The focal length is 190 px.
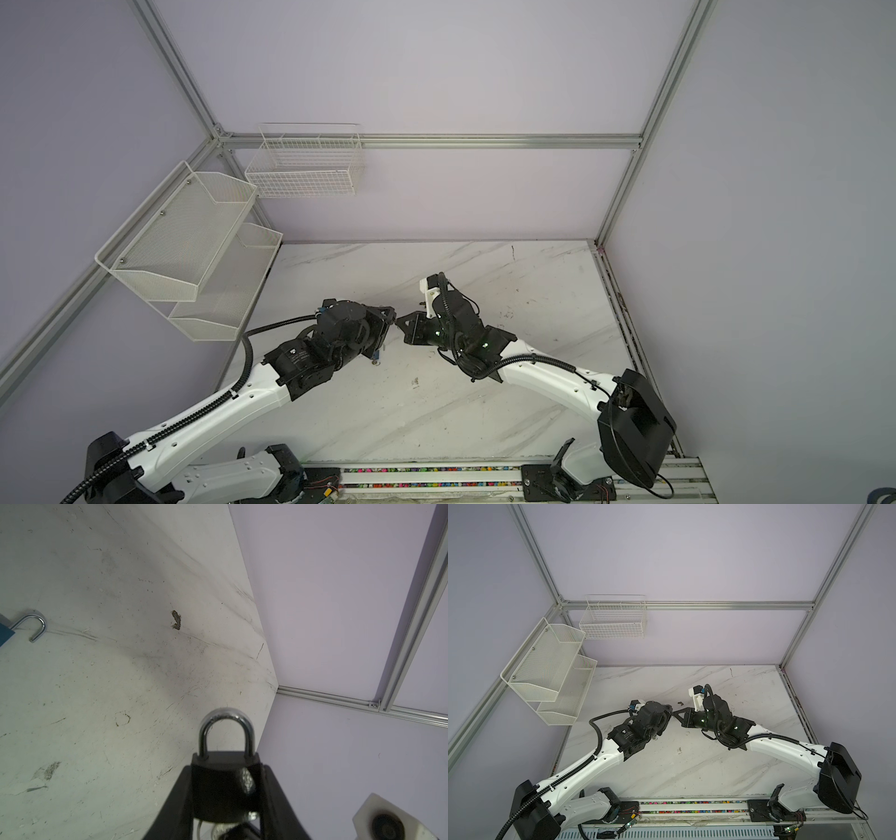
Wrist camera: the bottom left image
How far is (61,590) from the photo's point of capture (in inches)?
7.98

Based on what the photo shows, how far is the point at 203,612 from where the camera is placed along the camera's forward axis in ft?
1.278

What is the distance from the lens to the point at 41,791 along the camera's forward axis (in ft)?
0.691

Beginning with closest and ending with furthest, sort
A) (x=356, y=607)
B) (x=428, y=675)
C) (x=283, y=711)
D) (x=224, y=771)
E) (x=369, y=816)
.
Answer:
1. (x=224, y=771)
2. (x=369, y=816)
3. (x=356, y=607)
4. (x=428, y=675)
5. (x=283, y=711)

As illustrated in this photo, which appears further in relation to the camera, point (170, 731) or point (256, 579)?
point (256, 579)

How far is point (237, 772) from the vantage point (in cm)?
8.4

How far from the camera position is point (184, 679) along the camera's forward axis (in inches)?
14.44

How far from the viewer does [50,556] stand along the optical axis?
0.193 m

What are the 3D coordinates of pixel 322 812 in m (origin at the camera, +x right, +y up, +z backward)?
(0.312, -0.417, -0.605)

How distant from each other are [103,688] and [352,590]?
54.5 centimetres

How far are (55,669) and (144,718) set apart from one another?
0.133 m

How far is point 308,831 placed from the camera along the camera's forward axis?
592 millimetres

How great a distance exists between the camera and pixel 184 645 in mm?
356

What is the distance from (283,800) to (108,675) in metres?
0.254

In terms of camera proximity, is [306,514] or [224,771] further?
[306,514]

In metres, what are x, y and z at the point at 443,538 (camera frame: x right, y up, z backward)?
(0.362, 0.206, -0.305)

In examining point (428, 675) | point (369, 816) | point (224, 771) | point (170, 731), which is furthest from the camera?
point (428, 675)

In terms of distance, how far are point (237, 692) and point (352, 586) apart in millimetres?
377

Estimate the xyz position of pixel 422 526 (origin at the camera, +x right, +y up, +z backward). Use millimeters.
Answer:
(348, 237, -323)

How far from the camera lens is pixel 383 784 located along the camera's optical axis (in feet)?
1.924

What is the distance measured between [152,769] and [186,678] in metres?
0.158

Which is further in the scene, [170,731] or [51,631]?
[170,731]

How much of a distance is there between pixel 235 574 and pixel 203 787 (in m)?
0.475
